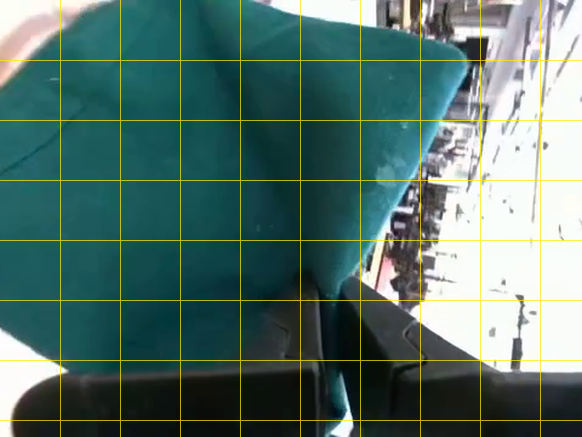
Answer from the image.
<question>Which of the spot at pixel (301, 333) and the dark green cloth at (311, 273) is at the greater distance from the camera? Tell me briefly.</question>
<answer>Looks like the dark green cloth at (311, 273).</answer>
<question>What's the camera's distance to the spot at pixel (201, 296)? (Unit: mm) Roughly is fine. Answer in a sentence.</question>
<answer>The spot at pixel (201, 296) sits about 128 mm away.</answer>
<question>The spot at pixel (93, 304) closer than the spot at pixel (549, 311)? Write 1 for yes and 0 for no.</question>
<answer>1</answer>
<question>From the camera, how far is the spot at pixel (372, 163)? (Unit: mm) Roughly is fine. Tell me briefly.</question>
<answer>About 99 mm from the camera.</answer>
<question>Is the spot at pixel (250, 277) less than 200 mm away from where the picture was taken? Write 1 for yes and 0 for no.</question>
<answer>1</answer>
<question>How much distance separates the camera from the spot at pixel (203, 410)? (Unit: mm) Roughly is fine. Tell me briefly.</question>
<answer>Roughly 35 mm from the viewpoint.</answer>
